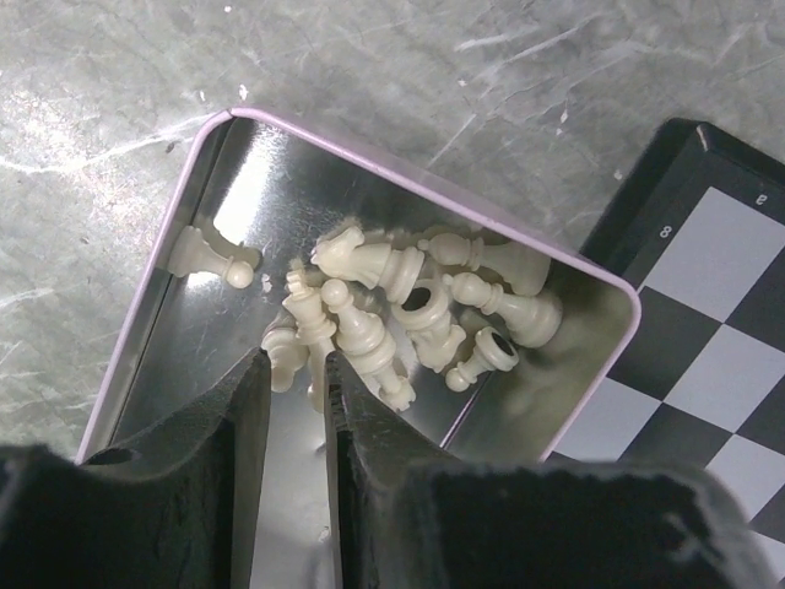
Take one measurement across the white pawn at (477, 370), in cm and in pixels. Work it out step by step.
True size ~ 2.3 cm
Opposite edges: (461, 390), (505, 339)
Apparent size = sqrt((505 - 461)**2 + (390 - 339)**2) = 67 px
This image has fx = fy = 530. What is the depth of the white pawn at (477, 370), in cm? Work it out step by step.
Depth = focal length * true size / apparent size = 530 * 2.3 / 67 = 18.2 cm
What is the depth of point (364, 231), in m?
0.166
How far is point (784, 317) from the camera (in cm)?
16.7
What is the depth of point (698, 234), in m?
0.157
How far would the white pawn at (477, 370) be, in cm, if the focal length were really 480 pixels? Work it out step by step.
Depth = focal length * true size / apparent size = 480 * 2.3 / 67 = 16.5 cm
